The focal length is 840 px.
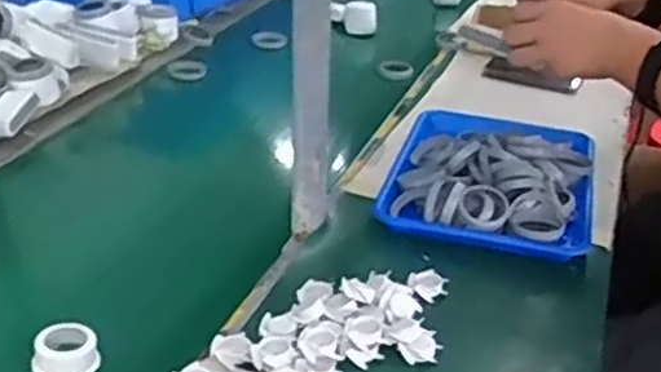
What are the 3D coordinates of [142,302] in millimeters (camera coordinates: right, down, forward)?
(-272, 173, 1252)

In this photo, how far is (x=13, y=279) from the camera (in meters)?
1.101

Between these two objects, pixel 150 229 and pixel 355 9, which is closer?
pixel 150 229

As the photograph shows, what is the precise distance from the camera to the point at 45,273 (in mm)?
1152

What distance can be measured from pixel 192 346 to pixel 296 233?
443 mm

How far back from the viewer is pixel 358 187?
102.8 cm

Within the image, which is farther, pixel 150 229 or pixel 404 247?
pixel 150 229

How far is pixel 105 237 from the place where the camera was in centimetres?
124.8

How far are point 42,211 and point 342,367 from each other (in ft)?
2.004

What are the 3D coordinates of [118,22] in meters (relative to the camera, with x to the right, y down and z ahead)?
(-0.329, -0.255, 1.371)

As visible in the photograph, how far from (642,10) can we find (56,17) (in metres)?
0.840

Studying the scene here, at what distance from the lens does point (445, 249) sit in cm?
91.2

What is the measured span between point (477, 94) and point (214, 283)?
0.521 metres

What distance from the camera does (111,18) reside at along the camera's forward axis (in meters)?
1.368

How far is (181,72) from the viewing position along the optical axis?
4.491 ft

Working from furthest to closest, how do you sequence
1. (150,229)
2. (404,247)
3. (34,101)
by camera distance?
(150,229)
(34,101)
(404,247)

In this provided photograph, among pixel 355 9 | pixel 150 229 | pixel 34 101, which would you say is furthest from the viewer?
pixel 355 9

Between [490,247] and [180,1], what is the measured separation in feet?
2.834

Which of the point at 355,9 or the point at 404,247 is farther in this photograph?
the point at 355,9

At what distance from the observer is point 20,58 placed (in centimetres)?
121.0

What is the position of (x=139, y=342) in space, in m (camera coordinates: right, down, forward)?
(-0.273, 0.227, 1.224)

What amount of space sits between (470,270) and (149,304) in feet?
1.863

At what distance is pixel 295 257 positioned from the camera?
2.942 ft
